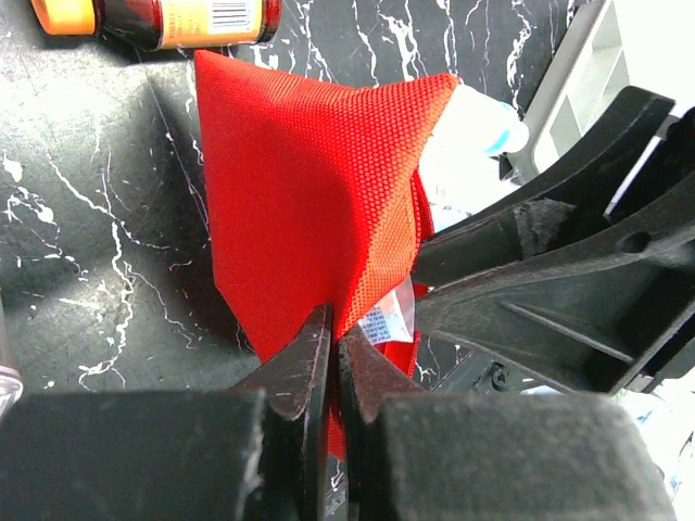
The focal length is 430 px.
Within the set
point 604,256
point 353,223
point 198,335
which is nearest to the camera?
point 353,223

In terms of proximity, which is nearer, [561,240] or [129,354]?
[561,240]

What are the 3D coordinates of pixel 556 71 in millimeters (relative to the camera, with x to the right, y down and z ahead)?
(231, -204, 447)

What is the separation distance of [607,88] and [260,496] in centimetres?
65.0

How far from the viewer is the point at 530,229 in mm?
182

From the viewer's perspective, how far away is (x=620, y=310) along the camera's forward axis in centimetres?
15.3

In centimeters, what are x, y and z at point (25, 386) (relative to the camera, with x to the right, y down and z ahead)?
(-14.7, 5.8, 19.7)

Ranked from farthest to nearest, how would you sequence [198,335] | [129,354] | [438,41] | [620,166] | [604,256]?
1. [438,41]
2. [198,335]
3. [129,354]
4. [620,166]
5. [604,256]

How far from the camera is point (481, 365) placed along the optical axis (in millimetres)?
480

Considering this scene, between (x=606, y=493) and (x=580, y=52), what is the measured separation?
524 millimetres

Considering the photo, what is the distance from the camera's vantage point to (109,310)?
215mm

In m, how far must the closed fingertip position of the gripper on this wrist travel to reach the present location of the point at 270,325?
0.03

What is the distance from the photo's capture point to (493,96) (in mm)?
401

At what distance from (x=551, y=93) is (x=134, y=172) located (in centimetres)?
41.0

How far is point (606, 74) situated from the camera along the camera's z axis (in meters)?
0.50

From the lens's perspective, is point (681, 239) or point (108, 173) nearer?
point (681, 239)

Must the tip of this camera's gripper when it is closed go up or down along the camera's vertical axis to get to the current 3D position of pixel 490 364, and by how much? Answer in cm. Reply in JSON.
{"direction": "down", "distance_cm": 9.8}

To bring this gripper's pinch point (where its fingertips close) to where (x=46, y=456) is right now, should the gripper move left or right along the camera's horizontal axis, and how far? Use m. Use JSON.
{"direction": "left", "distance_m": 0.019}

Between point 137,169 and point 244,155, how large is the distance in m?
0.09

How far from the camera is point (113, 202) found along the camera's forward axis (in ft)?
0.68

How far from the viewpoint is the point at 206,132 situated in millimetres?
171

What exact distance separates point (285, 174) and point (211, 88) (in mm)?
56

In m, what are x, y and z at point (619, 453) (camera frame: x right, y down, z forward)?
(0.020, 0.014, 0.031)

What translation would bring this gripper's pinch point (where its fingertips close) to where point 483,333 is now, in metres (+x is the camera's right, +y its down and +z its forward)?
(0.057, 0.008, 0.014)

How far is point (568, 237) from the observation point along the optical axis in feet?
0.60

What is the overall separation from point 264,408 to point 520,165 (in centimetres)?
44.8

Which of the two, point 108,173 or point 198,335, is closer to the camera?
point 108,173
